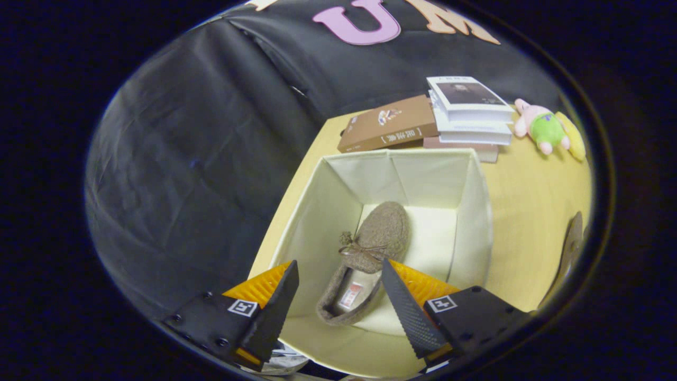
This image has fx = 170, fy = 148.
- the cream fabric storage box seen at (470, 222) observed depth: 154 millimetres
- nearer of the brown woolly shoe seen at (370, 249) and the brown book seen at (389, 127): The brown woolly shoe
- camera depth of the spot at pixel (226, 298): 62 millimetres
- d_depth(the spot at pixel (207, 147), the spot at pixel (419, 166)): 261 millimetres
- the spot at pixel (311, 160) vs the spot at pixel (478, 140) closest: The spot at pixel (478, 140)
